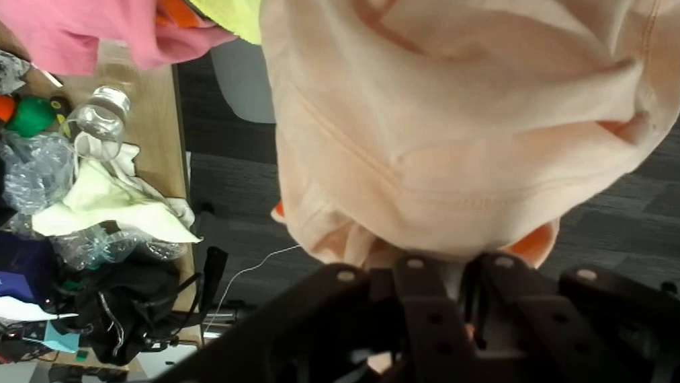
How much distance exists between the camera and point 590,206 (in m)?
2.128

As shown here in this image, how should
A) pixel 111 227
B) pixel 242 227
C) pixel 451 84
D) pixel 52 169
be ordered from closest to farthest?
pixel 451 84
pixel 52 169
pixel 111 227
pixel 242 227

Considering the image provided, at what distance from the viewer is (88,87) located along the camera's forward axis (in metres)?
0.845

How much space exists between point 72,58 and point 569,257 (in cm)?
247.8

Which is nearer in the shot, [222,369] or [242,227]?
[222,369]

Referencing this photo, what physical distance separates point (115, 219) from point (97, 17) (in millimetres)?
777

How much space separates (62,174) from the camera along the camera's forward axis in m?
0.921

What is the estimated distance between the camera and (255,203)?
2223 mm

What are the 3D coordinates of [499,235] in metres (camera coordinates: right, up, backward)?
(0.044, -0.012, -0.136)

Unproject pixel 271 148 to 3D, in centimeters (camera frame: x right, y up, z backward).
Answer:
(-27.1, 17.1, -195.5)

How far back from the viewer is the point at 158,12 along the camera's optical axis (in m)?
0.337

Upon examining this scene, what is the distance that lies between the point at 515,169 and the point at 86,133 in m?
0.888

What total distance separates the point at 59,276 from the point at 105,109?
58.7cm

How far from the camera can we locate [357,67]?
0.441ft

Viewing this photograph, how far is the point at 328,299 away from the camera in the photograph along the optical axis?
0.363 ft

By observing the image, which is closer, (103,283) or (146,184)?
(146,184)

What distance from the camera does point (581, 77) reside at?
126 millimetres

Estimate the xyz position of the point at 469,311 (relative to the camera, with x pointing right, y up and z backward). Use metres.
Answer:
(0.036, -0.033, -0.139)

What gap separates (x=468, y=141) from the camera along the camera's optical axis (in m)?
0.127

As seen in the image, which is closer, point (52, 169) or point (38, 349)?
point (52, 169)

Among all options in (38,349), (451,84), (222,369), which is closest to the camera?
(222,369)

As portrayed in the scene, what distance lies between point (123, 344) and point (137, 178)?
0.496 m

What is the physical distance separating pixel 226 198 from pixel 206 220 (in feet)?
0.633
